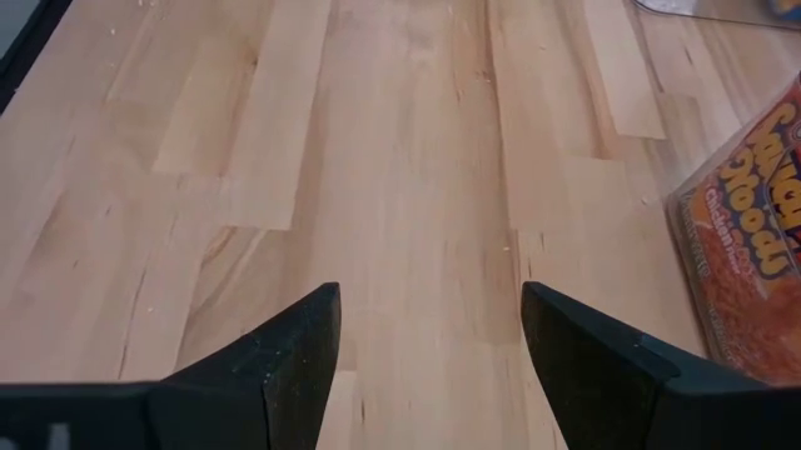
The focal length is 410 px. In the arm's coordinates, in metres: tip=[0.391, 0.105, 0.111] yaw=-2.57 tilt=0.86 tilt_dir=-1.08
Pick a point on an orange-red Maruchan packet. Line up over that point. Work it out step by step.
Orange-red Maruchan packet: at (735, 205)
Where the gripper would land: (395, 370)
Offset right in the picture: about 0.182 m
Offset up in the picture: about 0.080 m
Picture right, in the arm's axes = (cos(yaw), sin(yaw)) = (cos(-2.57), sin(-2.57)) = (-0.841, -0.541)
Picture up, in the arm's axes = (-sin(yaw), cos(yaw)) = (0.541, -0.841)
Move = offset right * picture right + offset up * picture up = 0.182 * (-0.841, -0.541) + 0.080 * (0.541, -0.841) = (-0.110, -0.166) m
Target = tip + move = (0.391, 0.105) + (-0.110, -0.166) = (0.281, -0.061) m
Distance to move = sqrt((-0.110)^2 + (-0.166)^2) = 0.199 m
Lined up to begin with (within 0.02 m)? 0.199 >= 0.02, so no
